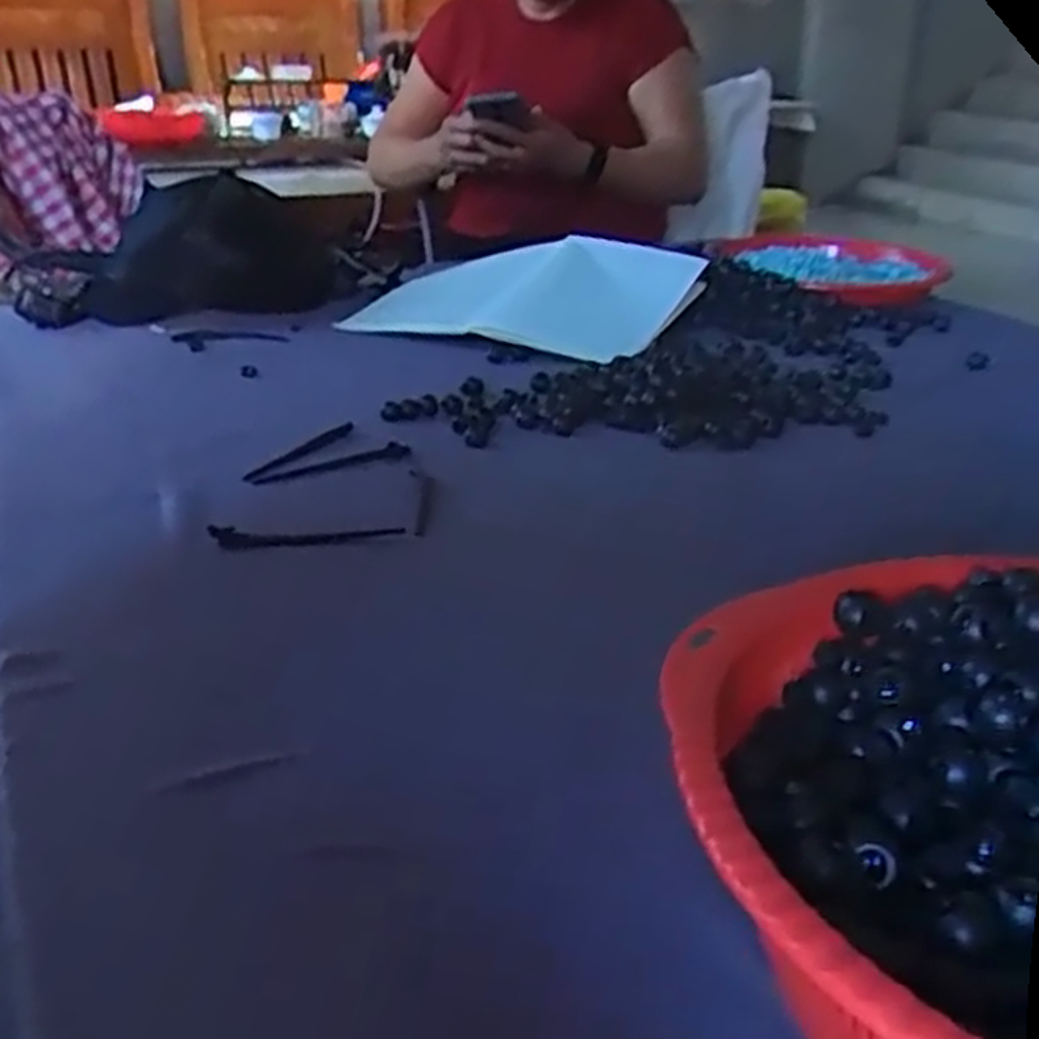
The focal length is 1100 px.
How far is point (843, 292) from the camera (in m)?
1.092
